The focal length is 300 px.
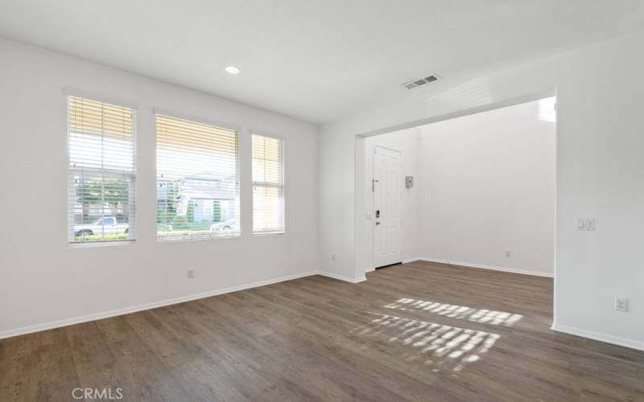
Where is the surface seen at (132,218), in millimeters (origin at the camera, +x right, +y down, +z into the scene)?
(-2306, 211, 3619)

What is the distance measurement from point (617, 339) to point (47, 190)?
5.74 metres

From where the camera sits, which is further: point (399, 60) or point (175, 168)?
point (175, 168)

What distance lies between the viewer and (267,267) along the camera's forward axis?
4969mm

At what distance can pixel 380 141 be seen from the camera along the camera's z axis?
629cm

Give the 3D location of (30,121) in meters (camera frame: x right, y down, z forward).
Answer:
(-2.94, -0.81, 3.00)

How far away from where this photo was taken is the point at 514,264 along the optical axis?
5875 mm

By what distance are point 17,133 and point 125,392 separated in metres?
2.74

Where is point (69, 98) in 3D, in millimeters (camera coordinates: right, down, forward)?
(-2745, -1116, 3236)

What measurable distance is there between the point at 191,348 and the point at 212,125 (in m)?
2.97

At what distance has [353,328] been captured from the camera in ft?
10.2

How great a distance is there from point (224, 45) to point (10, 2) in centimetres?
163

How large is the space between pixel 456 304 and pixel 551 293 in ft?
5.53

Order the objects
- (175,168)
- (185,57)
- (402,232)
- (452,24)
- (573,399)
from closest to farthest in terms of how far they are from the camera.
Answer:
(573,399) < (452,24) < (185,57) < (175,168) < (402,232)

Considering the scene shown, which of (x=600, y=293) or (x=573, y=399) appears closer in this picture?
(x=573, y=399)

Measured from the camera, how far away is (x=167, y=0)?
233 cm

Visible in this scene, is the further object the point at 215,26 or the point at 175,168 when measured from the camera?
the point at 175,168

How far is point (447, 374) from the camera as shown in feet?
7.37

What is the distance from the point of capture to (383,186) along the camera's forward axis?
20.7ft

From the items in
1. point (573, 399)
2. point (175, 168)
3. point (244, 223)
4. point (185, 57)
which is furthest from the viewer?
point (244, 223)

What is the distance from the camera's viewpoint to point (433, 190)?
7152 mm

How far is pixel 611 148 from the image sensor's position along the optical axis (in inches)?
111

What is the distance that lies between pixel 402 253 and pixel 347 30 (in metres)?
5.24
